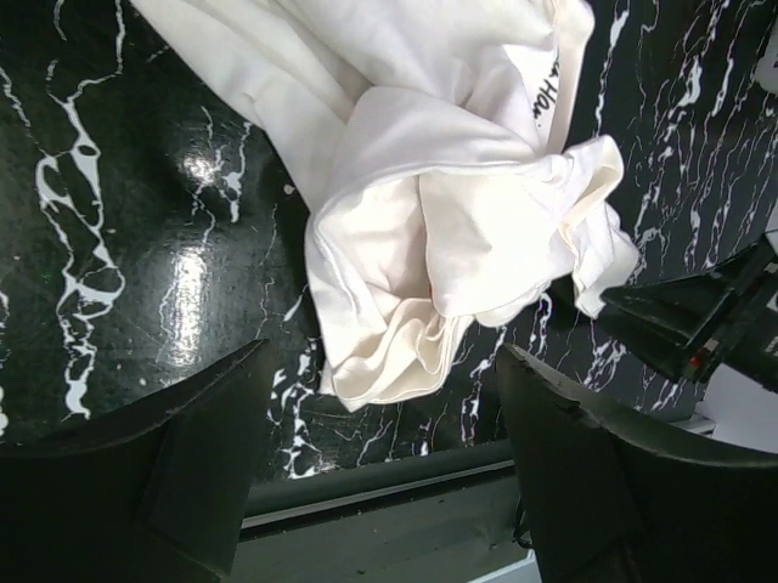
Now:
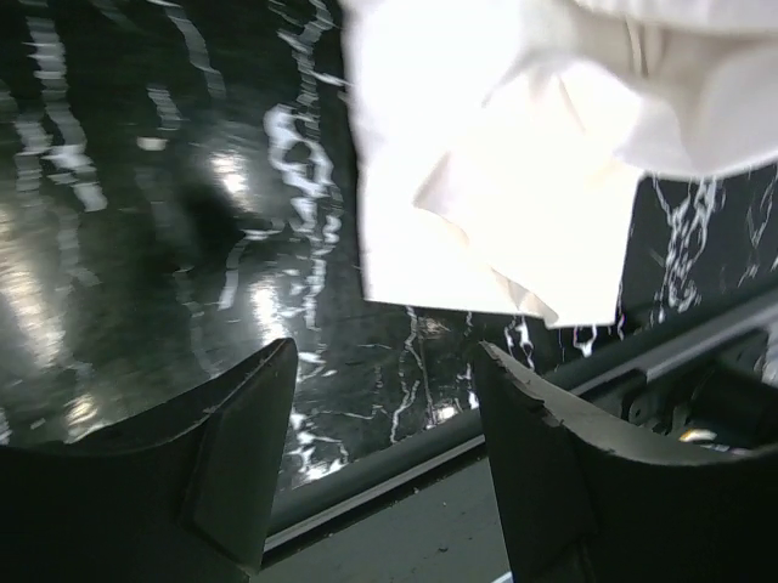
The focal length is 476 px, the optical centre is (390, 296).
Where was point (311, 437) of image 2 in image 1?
[302, 442]
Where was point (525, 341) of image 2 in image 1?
[474, 413]
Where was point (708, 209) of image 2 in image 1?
[620, 353]
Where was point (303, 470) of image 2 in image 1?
[286, 468]
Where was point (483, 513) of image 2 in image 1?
[400, 548]
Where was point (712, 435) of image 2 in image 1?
hidden
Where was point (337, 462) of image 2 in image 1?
[312, 469]
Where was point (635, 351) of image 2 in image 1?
hidden
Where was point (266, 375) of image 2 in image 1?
on the gripper
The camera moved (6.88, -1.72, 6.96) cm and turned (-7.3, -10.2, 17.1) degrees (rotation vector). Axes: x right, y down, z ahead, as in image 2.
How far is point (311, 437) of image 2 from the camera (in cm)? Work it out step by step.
Same point in image 1: (302, 442)
Lens distortion: small
With the camera's turn undone = (302, 442) rotated by (7.3, 10.2, -17.1) degrees = (424, 384)
Disparity in x = 424 - 311 = 113 px
Pixels from centre = 424 - 390 = 34 px
Depth = (focal length * move right - pixels from centre * move ahead) / disparity = (476 * 6.88 - 34 * 6.96) / 113 = (3274.88 - 236.64) / 113 = 3038.24 / 113 = 26.9 cm
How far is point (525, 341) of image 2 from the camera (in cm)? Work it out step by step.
Same point in image 1: (474, 413)
Lens distortion: small
With the camera's turn undone = (474, 413) rotated by (7.3, 10.2, -17.1) degrees = (585, 312)
Disparity in x = 585 - 525 = 60 px
Pixels from centre = 585 - 390 = 195 px
Depth = (focal length * move right - pixels from centre * move ahead) / disparity = (476 * 6.88 - 195 * 6.96) / 60 = (3274.88 - 1357.2) / 60 = 1917.68 / 60 = 32.0 cm
